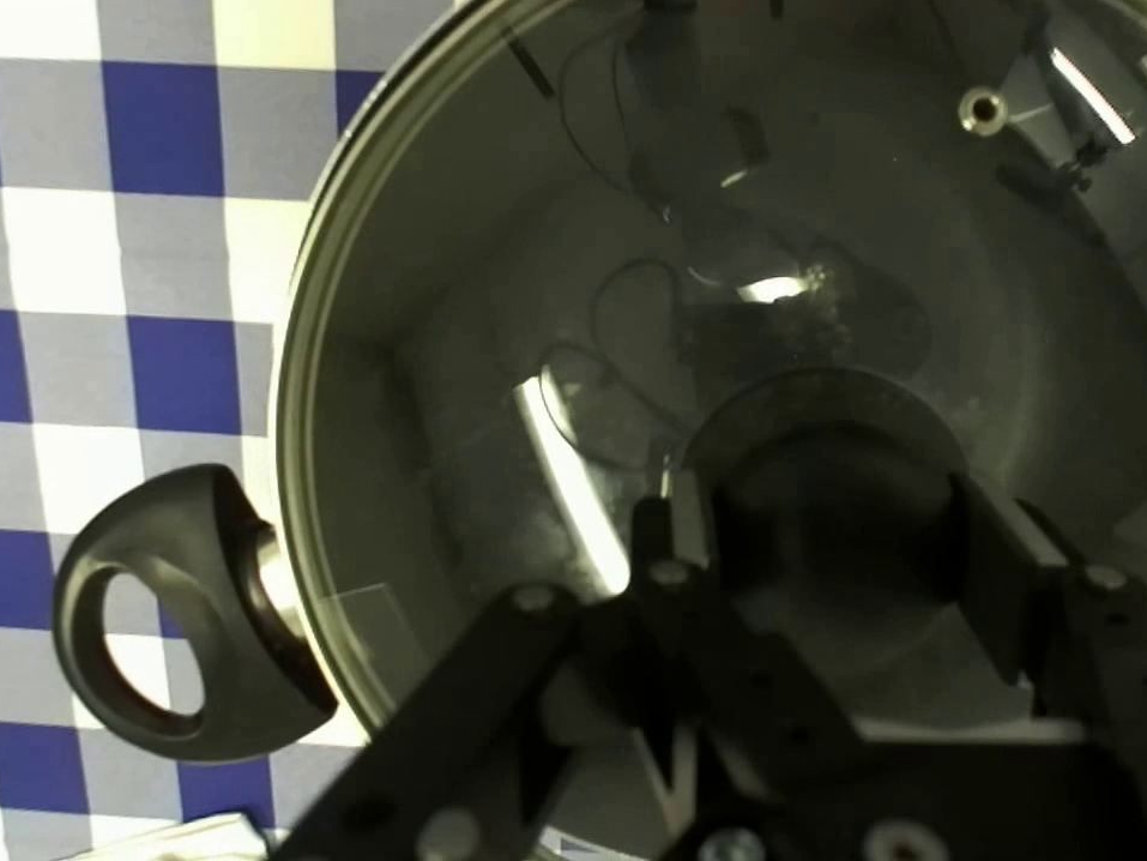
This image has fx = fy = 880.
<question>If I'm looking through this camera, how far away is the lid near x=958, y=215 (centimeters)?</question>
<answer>19.8</answer>
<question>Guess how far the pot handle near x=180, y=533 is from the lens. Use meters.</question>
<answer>0.227</answer>
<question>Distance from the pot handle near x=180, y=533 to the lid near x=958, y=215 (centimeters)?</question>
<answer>20.7</answer>
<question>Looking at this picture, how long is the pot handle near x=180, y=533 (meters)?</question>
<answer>0.077</answer>
